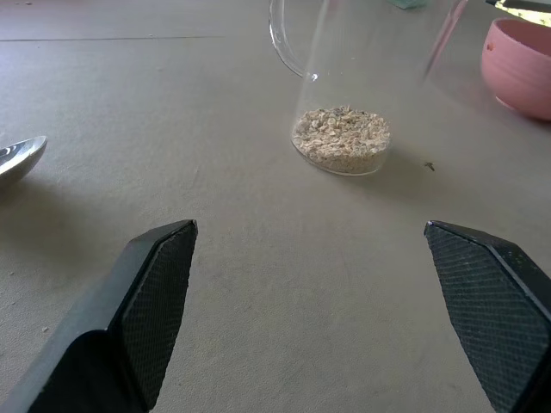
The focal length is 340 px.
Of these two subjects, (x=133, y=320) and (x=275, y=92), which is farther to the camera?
(x=275, y=92)

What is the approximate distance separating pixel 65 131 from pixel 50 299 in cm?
10.2

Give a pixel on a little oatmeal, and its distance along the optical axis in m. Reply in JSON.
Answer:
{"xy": [342, 138], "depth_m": 0.216}

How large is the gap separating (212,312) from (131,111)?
13.9 centimetres

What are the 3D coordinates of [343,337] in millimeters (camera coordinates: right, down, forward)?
(26, 50, 132)

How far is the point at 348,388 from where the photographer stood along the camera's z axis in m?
0.118

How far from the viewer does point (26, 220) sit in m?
0.140

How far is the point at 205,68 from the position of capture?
0.829 feet

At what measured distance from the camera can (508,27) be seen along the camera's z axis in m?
0.332

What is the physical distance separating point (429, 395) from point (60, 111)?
0.745 feet

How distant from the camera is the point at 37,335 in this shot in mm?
110

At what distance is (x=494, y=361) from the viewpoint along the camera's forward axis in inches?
2.72

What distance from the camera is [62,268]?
0.423ft

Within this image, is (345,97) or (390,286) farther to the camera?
(345,97)

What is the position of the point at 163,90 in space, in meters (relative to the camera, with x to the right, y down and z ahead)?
(-0.075, -0.078, 0.223)

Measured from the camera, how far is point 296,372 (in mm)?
119

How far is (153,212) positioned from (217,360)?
74 mm

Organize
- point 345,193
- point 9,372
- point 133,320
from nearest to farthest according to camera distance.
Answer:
point 133,320 → point 9,372 → point 345,193
